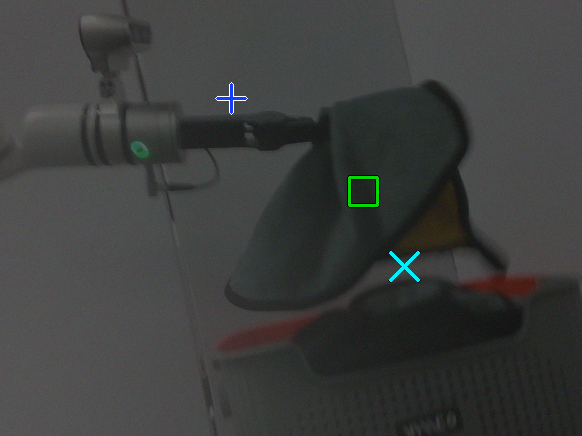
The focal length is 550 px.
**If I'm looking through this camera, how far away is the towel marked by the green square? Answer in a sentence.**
From the lens, the towel marked by the green square is about 17.3in away.

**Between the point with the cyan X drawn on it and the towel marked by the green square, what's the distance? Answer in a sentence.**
The distance separating the point with the cyan X drawn on it and the towel marked by the green square is roughly 16.1in.

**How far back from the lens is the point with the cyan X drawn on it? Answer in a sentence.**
The estimated depth of the point with the cyan X drawn on it from the camera is 32.4in.

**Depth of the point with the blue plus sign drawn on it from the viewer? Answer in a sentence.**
The scene depth at the point with the blue plus sign drawn on it is 30.7in.

